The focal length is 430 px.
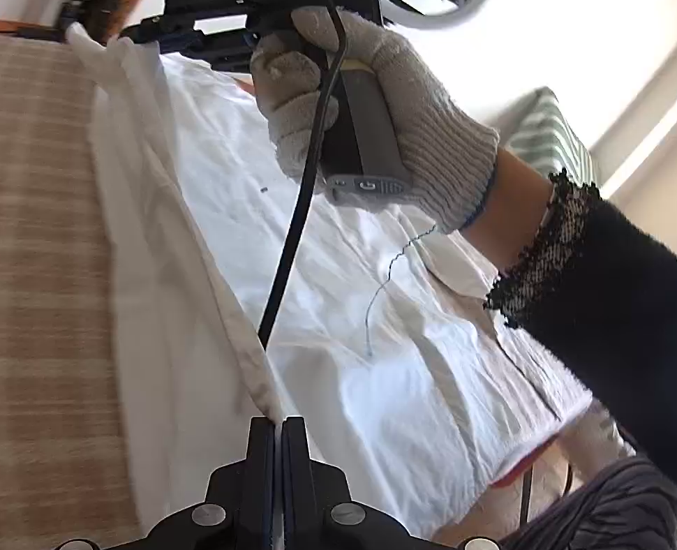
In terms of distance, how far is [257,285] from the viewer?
0.28m

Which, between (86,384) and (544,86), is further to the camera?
(544,86)

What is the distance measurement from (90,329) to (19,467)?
0.271 ft

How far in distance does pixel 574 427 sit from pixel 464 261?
21.91 inches

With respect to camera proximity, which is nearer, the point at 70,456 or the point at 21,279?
the point at 70,456

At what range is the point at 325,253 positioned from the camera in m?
0.38

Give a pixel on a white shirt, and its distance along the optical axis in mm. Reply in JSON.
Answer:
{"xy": [354, 301], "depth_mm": 349}

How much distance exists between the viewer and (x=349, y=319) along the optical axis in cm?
32.8

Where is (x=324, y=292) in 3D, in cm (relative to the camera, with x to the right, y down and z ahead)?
(-1.1, 1.3, 33.4)

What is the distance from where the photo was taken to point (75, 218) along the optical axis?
230 millimetres

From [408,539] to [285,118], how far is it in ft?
0.64

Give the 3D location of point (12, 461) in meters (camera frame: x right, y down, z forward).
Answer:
(-0.126, 0.071, 0.120)

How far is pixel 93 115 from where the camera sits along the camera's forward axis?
0.32 metres

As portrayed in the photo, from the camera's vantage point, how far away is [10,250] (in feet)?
0.60

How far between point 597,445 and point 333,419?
82.6 centimetres

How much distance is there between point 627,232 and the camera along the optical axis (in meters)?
0.19

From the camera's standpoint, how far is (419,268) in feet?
1.58
